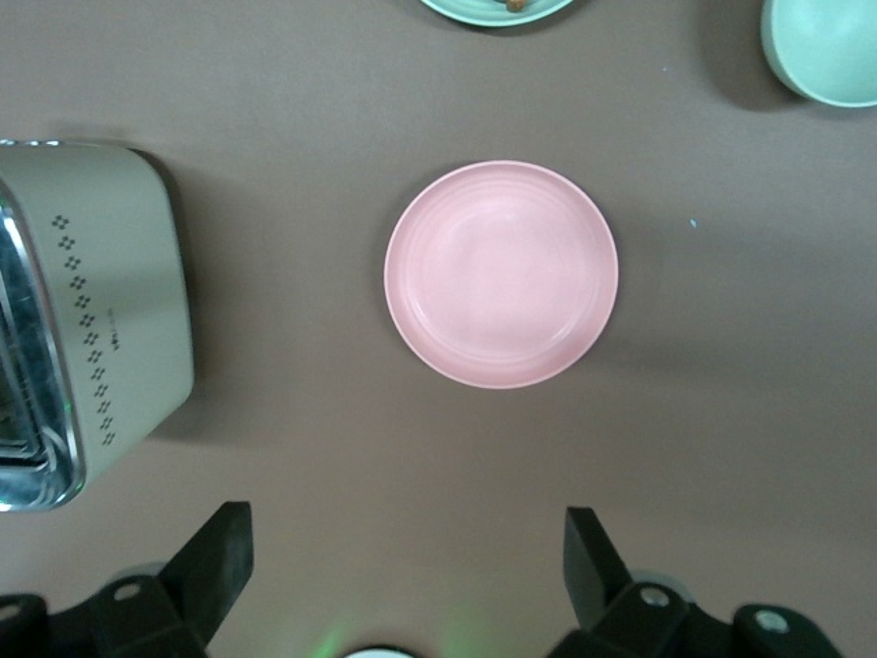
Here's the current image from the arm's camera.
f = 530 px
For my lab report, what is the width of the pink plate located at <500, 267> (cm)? Roughly 20 cm
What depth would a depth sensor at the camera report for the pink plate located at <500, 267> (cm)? Roughly 47 cm
